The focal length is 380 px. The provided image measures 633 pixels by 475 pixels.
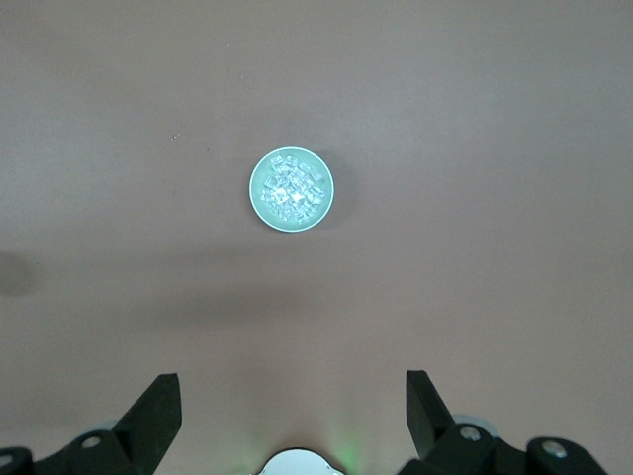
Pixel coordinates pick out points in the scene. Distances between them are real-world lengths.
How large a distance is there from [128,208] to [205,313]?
23.0 centimetres

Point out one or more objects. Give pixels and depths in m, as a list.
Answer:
- bowl [256,193]: 0.628 m

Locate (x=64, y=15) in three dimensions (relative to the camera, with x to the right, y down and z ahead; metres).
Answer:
(-0.410, -0.361, 0.612)

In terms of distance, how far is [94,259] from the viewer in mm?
681

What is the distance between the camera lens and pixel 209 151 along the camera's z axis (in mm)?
649

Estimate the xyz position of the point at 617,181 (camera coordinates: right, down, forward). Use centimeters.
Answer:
(52.0, -10.0, 66.0)

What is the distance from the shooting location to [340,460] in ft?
2.461

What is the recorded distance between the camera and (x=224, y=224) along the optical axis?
67.1 centimetres

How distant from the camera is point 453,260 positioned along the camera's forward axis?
0.683 metres

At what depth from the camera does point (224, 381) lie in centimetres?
72.1

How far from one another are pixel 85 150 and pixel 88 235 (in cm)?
14.6

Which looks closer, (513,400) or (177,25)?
(177,25)

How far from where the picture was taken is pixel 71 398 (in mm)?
727

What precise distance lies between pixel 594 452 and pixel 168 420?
0.926 m

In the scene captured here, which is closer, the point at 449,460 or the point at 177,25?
the point at 449,460

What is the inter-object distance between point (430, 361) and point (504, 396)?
164 mm

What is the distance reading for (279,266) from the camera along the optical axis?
26.91 inches

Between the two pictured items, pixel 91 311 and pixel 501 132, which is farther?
pixel 91 311
